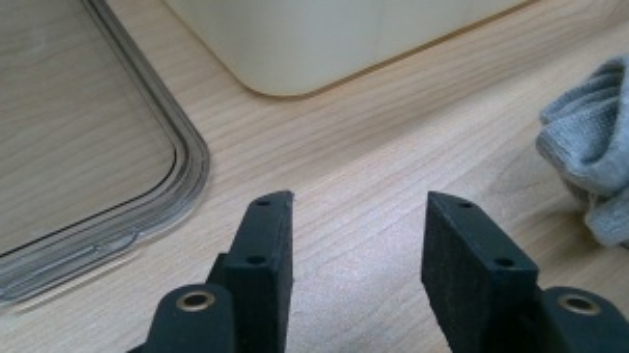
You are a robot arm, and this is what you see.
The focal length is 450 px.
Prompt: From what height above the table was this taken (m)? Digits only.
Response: 0.125

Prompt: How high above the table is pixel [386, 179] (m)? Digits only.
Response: 0.000

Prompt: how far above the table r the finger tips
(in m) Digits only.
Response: 0.033

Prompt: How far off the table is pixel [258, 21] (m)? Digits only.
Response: 0.039

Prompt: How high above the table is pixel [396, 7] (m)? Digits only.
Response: 0.031

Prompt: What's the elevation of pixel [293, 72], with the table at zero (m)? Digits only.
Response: 0.016

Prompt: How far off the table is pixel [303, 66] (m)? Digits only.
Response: 0.019

